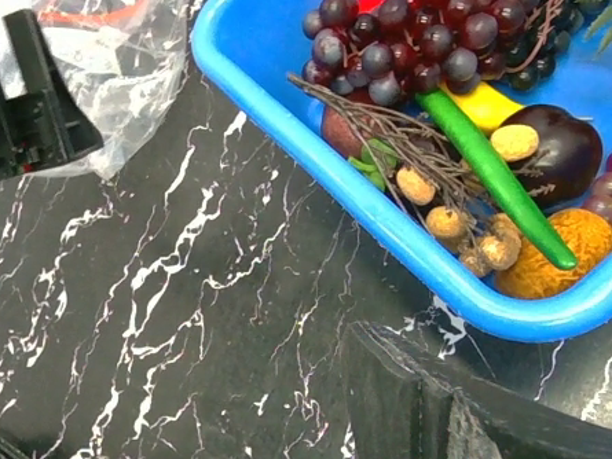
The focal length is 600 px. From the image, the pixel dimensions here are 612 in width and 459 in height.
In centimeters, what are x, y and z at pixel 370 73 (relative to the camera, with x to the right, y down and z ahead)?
(3.8, -9.6, 38.7)

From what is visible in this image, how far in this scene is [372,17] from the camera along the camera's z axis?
40.4 centimetres

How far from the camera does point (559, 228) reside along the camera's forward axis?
1.155ft

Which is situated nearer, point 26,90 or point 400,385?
point 400,385

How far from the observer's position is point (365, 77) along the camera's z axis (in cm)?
40.0

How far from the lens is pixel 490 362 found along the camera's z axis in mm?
391

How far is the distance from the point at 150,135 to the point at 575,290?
0.399 meters

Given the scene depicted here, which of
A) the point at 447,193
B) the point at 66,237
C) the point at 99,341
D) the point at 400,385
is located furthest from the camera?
the point at 66,237

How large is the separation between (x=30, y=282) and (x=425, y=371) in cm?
52.6

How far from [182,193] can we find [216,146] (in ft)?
0.167

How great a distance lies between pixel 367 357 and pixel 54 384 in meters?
0.449

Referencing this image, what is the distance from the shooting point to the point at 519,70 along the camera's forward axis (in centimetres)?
41.8

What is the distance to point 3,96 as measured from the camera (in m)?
0.350

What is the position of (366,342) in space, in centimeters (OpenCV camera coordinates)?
(1.3, 2.5, 13.2)

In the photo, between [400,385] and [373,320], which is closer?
[400,385]

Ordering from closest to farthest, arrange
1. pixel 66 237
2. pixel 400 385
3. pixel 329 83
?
pixel 400 385
pixel 329 83
pixel 66 237

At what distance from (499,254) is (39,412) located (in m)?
0.397

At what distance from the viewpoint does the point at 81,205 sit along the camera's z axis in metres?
0.558

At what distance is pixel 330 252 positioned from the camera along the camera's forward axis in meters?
0.453

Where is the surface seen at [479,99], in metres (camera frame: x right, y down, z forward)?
(0.108, -0.082, 0.411)

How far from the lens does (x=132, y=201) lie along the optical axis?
53.7 centimetres

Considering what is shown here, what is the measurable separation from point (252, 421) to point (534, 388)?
184 millimetres
